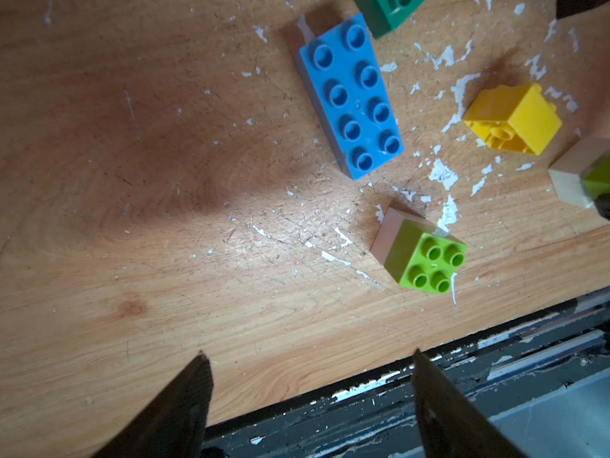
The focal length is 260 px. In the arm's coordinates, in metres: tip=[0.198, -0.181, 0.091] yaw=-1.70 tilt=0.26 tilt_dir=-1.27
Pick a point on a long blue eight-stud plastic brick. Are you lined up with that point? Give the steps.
Long blue eight-stud plastic brick: pixel (337, 65)
Where the gripper would land: (280, 261)
Error right in the image ≈ 0.027 m
Error up in the image ≈ 0.101 m
Image right, in the arm's axes = (cos(yaw), sin(yaw)) = (cos(-1.70), sin(-1.70)) = (-0.129, -0.992)
Image up, in the arm's axes = (-sin(yaw), cos(yaw)) = (0.992, -0.129)
Move = error right · image right + error up · image up = 0.027 · (-0.129, -0.992) + 0.101 · (0.992, -0.129) = (0.097, -0.040) m
Target = tip + move = (0.198, -0.181) + (0.097, -0.040) = (0.295, -0.221) m
Length of the move = √(0.097² + (-0.040)²) = 0.105 m
Lined up (within 0.02 m)? 0.105 ≥ 0.02, so no
